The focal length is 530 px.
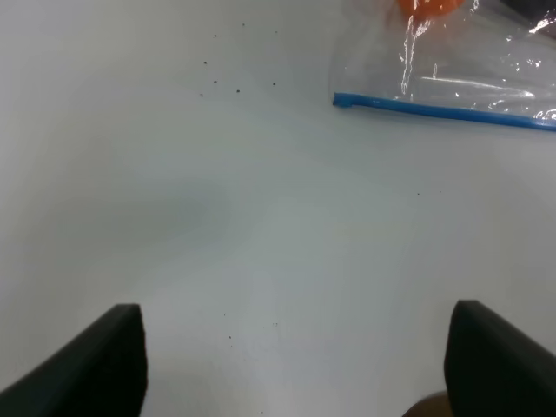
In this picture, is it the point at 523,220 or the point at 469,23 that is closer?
the point at 523,220

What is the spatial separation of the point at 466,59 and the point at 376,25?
0.306 feet

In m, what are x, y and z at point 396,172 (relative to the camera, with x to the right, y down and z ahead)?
(0.095, -0.033, 0.440)

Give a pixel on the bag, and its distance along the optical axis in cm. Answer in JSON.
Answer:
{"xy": [486, 61], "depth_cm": 50.6}

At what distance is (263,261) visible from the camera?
39.1cm

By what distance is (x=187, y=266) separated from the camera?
1.275 feet

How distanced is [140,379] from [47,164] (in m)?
0.365

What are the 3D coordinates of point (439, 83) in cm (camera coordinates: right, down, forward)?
(14.5, -11.9, 49.2)

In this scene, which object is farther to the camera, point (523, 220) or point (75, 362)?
point (523, 220)

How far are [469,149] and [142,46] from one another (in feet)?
1.043

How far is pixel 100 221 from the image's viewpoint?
0.410 m

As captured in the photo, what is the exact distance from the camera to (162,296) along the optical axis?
37.5 centimetres

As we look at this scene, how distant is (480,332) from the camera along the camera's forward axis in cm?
10.4

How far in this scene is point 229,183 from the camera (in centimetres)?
43.1

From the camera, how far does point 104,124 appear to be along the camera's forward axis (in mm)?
460

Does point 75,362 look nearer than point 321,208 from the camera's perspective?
Yes

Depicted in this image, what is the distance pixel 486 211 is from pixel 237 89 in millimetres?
240

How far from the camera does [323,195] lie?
425mm
